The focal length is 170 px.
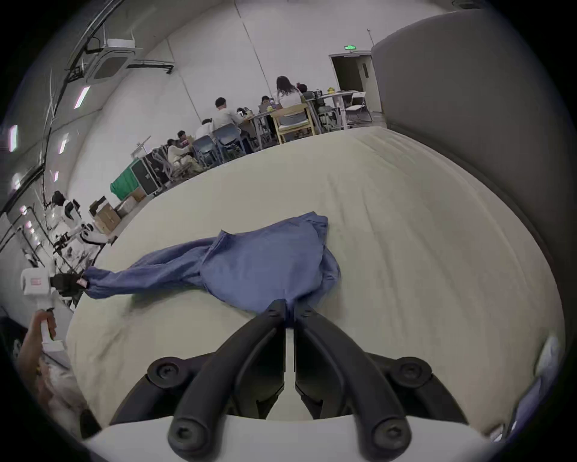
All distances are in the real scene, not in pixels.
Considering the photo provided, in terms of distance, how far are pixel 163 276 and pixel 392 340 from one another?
1.360ft

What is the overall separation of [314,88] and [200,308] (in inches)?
231.07

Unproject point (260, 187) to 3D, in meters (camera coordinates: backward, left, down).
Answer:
(-0.549, 0.092, -0.146)

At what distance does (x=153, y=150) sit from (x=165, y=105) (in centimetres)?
348.7

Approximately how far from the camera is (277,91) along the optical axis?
1947 mm

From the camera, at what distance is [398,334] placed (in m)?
0.148

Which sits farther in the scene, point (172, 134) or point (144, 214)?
point (172, 134)

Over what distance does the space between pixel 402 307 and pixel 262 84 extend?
19.525 feet

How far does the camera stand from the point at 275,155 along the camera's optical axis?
0.805 meters

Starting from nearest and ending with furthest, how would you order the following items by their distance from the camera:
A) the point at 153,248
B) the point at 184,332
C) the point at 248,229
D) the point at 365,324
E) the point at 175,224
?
the point at 365,324 < the point at 184,332 < the point at 248,229 < the point at 153,248 < the point at 175,224

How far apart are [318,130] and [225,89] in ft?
12.717

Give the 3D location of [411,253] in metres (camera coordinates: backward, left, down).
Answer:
(-0.217, -0.188, 0.034)

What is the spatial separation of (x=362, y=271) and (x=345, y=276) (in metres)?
0.026

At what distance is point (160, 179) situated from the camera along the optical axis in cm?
414.9

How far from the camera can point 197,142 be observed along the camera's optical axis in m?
2.668

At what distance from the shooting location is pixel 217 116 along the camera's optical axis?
7.515 feet

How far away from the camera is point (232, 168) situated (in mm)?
895

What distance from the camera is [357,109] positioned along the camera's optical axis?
2.977 m

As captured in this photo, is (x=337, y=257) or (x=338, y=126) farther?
(x=338, y=126)

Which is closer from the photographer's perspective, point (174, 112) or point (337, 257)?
point (337, 257)

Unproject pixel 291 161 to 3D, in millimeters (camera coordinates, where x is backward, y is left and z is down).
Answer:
(-659, -15, -285)

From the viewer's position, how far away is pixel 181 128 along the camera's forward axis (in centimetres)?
467.8

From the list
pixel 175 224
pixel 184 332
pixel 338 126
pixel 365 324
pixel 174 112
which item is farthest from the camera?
pixel 174 112
